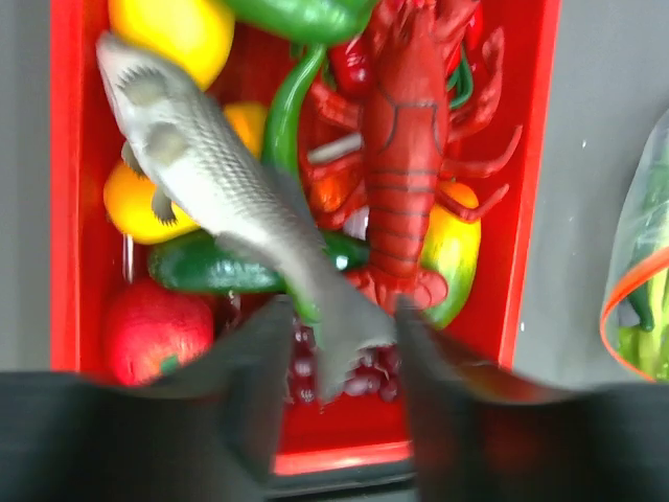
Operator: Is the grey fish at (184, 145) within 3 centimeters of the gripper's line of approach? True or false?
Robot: false
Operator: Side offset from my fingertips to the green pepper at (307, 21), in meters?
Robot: left by 0.018 meters
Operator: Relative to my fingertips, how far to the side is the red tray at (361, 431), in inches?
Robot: right by 0.5 inches
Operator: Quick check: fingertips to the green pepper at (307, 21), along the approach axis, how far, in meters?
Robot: 0.131 meters
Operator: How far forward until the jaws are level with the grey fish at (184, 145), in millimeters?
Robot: 68 millimeters
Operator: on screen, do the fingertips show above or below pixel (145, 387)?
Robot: above
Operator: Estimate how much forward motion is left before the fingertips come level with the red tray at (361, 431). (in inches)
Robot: 0.3 inches
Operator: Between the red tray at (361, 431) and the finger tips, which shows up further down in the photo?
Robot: the red tray at (361, 431)
